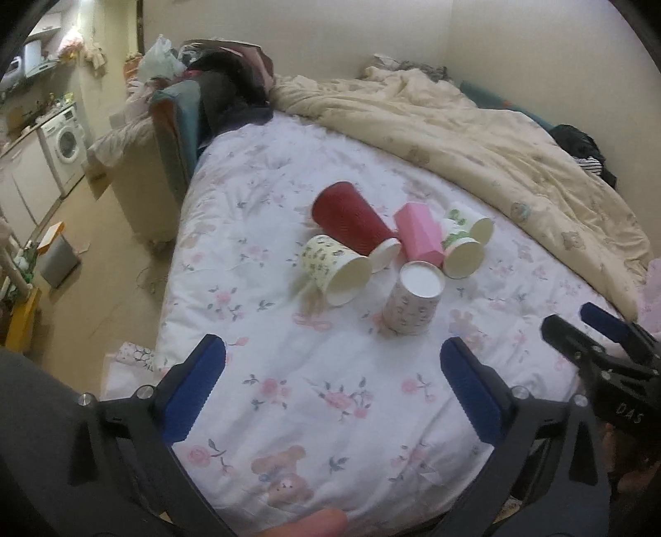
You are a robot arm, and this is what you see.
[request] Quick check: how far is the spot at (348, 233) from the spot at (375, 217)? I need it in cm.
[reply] Around 4.9 centimetres
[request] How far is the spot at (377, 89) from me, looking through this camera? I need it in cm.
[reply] Around 107.4 centimetres
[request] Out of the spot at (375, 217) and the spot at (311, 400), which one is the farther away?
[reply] The spot at (375, 217)
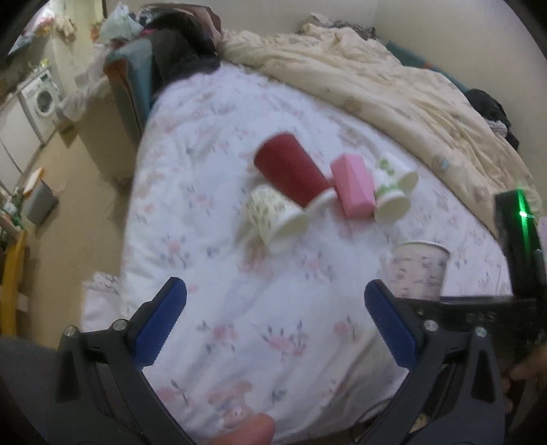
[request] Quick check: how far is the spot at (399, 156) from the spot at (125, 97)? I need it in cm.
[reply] Around 68.4 centimetres
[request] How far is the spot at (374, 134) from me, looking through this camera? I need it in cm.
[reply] Around 47.3 centimetres
